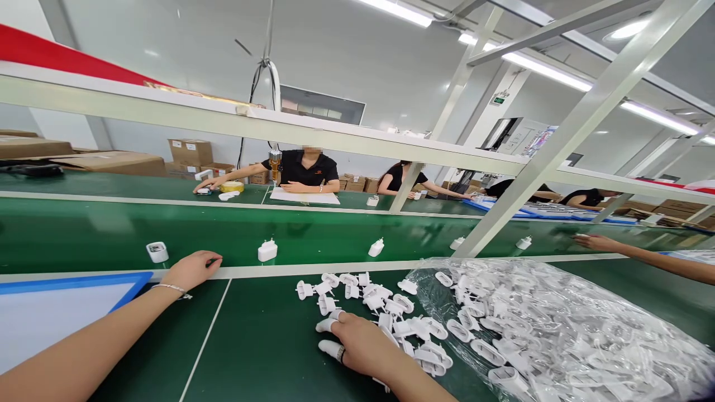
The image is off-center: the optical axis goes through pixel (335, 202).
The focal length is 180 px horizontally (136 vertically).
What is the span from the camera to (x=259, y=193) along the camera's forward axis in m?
1.006

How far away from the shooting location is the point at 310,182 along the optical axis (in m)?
1.322

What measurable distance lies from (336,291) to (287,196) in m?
0.706

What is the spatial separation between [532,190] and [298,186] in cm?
96.9

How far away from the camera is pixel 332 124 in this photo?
29.6cm

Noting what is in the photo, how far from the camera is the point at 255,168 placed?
3.898ft

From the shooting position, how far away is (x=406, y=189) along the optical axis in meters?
0.905

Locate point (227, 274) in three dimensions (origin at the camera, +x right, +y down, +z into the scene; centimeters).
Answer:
(-25.0, 22.3, 41.4)

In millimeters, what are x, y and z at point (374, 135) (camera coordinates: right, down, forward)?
(70, -156, 312)

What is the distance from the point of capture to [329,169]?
4.189ft

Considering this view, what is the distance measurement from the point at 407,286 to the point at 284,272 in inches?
12.30

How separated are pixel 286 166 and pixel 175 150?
3.269 meters

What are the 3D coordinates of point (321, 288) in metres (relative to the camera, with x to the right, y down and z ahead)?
(-0.031, 0.260, 0.407)

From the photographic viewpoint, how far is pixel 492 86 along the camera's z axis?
3.514m

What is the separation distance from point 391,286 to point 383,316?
13.3 centimetres

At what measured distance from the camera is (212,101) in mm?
261

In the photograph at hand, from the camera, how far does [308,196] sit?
40.63 inches

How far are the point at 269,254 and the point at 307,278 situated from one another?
138mm
